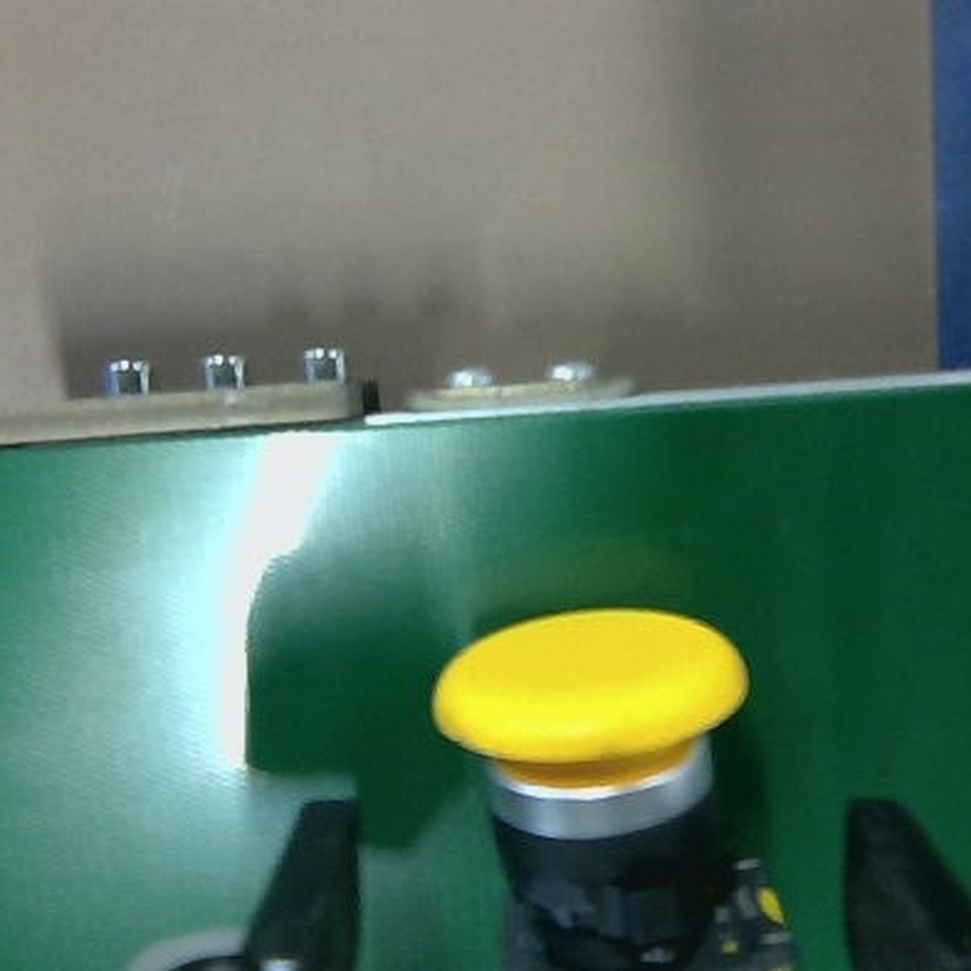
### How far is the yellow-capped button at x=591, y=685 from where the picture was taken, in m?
0.151 m

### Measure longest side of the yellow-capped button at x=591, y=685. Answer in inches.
1.7 in

